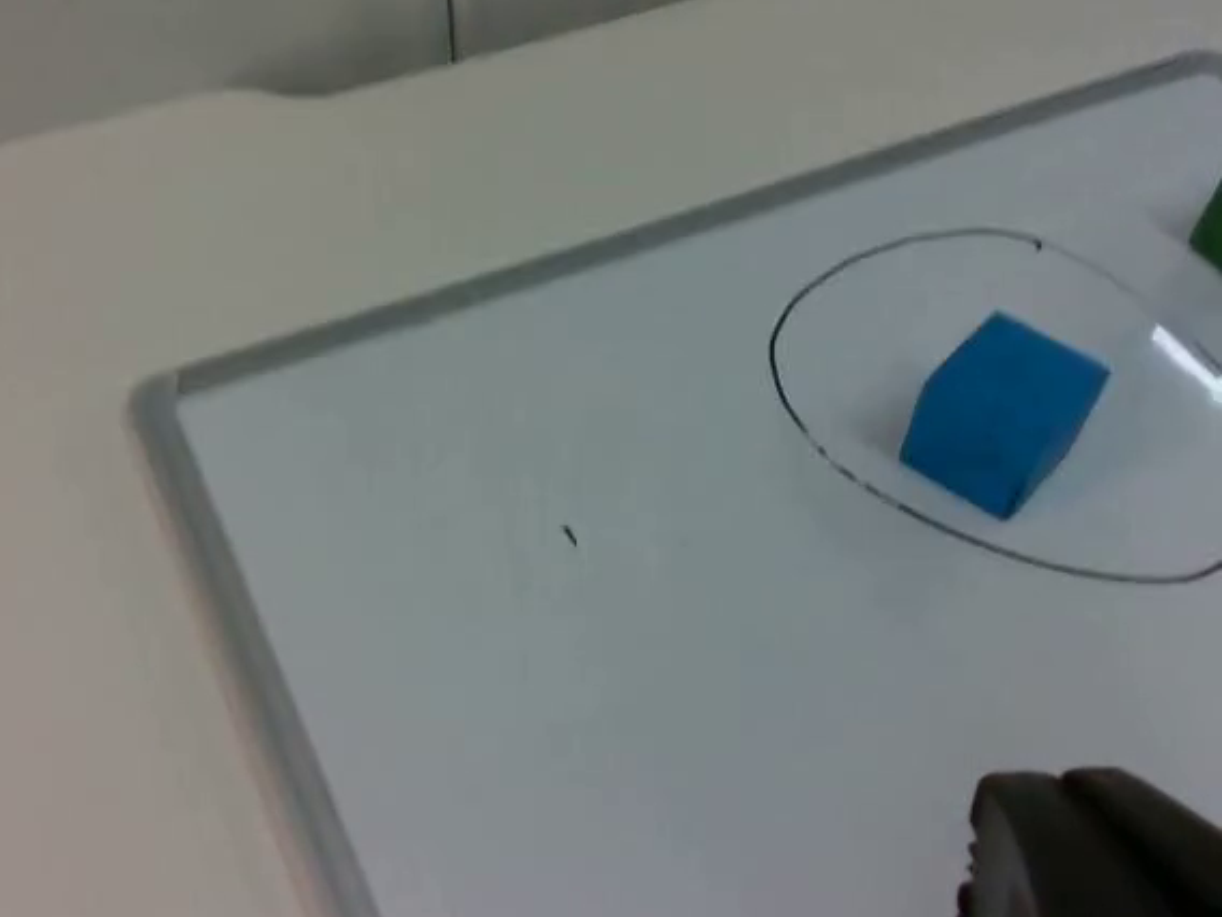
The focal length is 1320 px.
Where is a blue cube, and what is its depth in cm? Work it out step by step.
Location: (1001, 414)
Endpoints: (954, 494), (1042, 334)
Size in pixels = sqrt((1042 - 954)**2 + (494 - 334)**2) = 183 px
Physical size ~ 6.9 cm
Distance = focal length * physical size / size in pixels = 1320 * 6.9 / 183 = 49.8 cm
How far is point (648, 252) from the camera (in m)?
0.61
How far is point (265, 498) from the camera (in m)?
0.52
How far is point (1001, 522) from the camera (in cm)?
51.6
